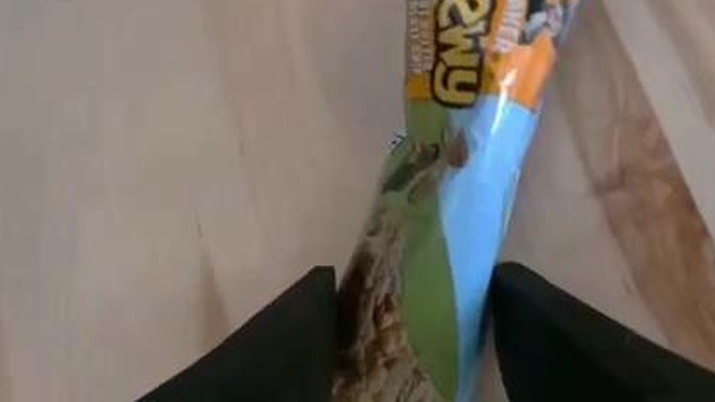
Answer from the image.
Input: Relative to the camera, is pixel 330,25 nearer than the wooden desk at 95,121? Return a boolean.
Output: True
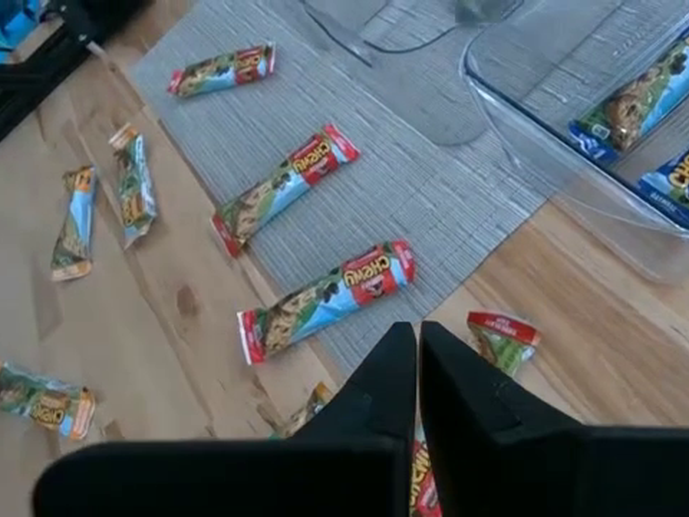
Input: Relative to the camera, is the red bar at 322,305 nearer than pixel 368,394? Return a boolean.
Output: False
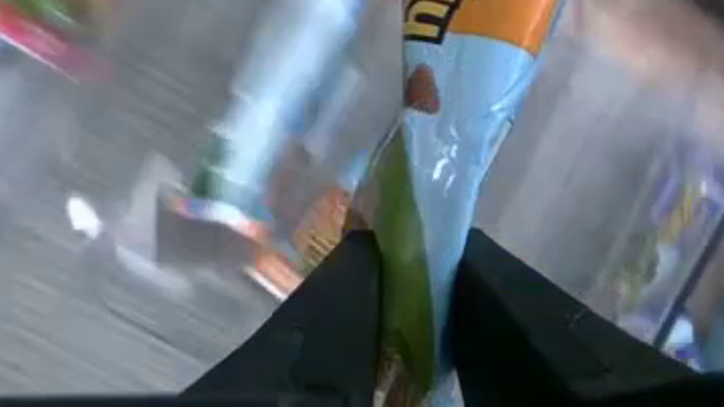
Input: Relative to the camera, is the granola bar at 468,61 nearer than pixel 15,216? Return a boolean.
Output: True
